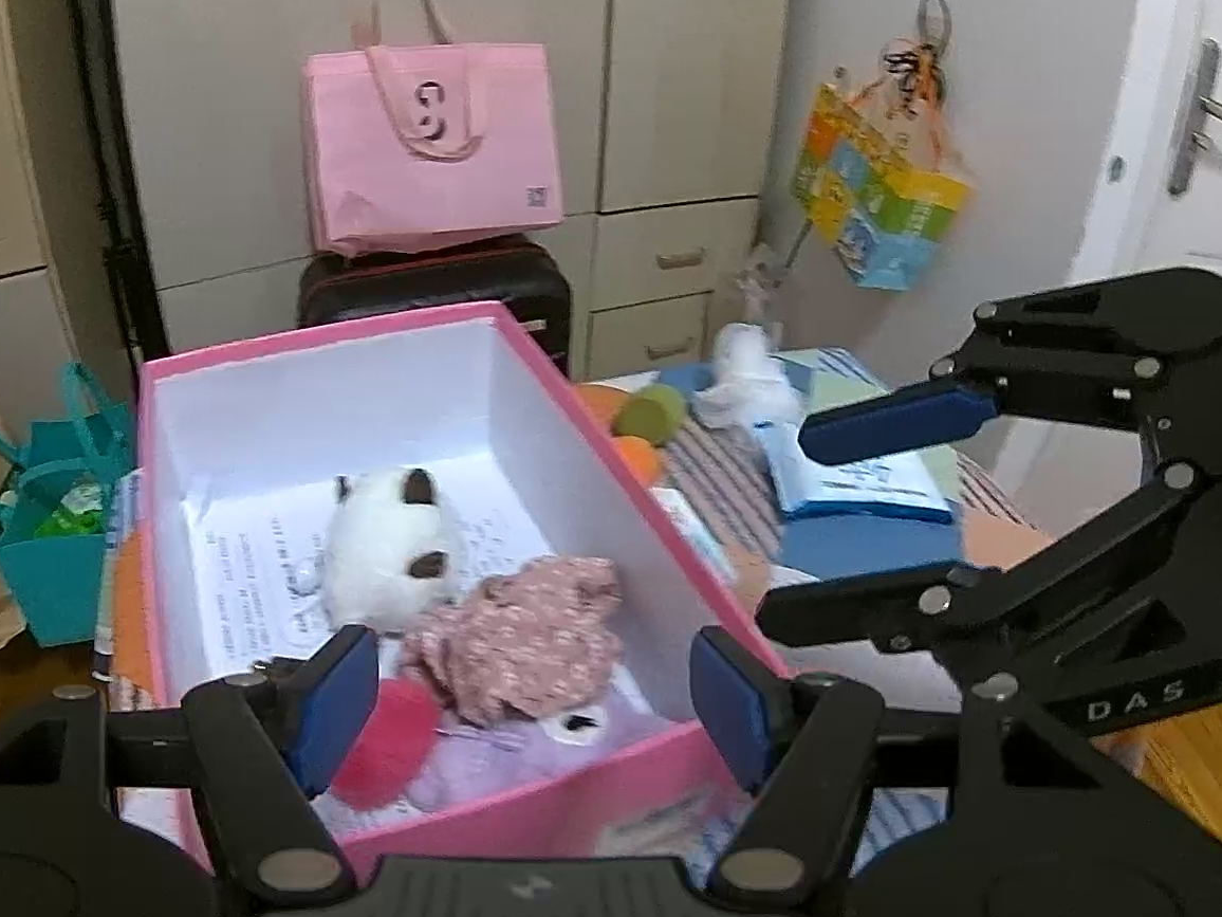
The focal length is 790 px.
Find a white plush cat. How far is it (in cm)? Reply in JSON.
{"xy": [386, 546], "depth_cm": 35.6}
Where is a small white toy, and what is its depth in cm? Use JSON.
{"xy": [745, 377], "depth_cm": 52.1}
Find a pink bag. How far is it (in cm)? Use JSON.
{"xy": [433, 144], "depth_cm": 93.4}
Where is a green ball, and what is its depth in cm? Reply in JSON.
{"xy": [655, 414], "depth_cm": 50.5}
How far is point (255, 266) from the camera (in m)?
1.048
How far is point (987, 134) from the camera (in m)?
0.836
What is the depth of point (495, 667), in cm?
29.8
